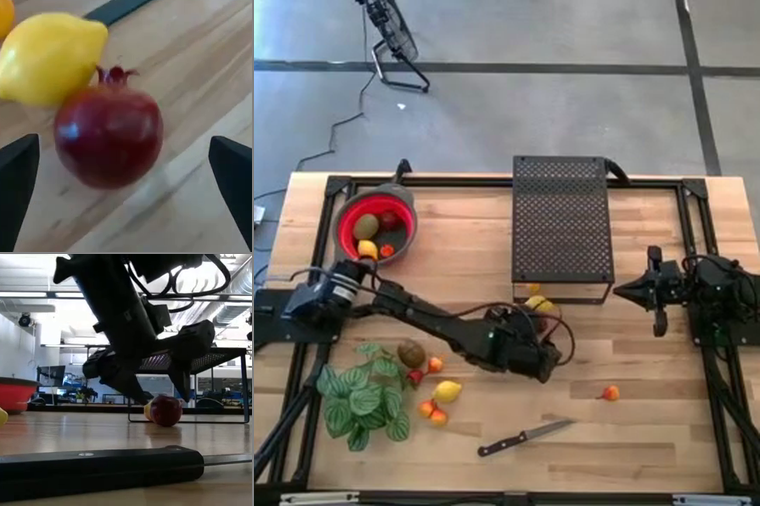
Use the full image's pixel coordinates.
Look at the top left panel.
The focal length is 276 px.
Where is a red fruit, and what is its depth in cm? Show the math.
Location: (109, 133)
Edge pixels: (71, 172), (146, 94)
Size in pixels = sqrt((146 - 71)^2 + (172 - 94)^2) = 108 px
Physical size ≈ 4.6 cm
Distance = focal length * physical size / size in pixels = 276 * 4.6 / 108 = 11.8 cm
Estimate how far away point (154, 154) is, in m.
0.116
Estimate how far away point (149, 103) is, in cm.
11.7
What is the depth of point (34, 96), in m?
0.129
